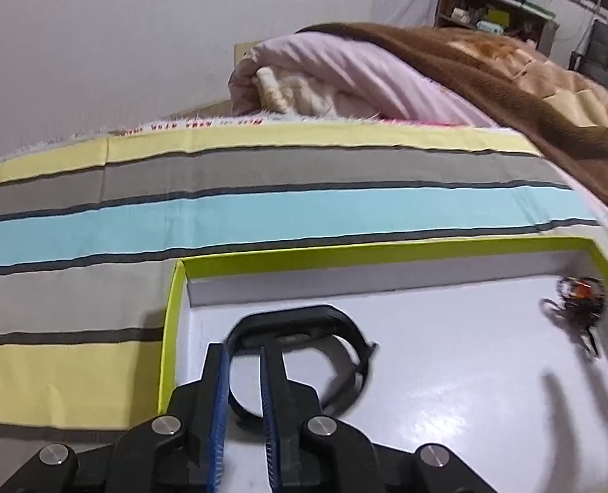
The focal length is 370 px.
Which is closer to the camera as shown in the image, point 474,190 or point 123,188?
point 123,188

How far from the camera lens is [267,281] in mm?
171

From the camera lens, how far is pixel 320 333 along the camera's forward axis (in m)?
0.16

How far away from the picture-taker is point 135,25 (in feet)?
2.84

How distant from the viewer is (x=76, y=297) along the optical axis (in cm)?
16.9

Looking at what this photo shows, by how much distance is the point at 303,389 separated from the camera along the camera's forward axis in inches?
3.80

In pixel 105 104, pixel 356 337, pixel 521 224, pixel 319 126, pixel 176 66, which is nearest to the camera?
pixel 356 337

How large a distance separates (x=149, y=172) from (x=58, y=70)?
0.90 m

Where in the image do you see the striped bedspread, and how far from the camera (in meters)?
(253, 206), 0.233 meters

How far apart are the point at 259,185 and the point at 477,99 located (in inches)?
18.05

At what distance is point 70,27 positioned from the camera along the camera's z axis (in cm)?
72.7

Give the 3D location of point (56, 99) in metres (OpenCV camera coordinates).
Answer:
(-0.699, -0.443, 0.827)

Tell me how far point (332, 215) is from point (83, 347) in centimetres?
16.7

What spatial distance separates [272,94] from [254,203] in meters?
0.38

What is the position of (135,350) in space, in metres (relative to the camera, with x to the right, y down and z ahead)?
(-0.078, 0.049, 0.154)

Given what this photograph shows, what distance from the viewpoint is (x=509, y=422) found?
0.15 metres

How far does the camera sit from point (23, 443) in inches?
4.27

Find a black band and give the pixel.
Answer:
[312, 318]

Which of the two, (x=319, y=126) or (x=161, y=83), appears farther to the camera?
(x=161, y=83)
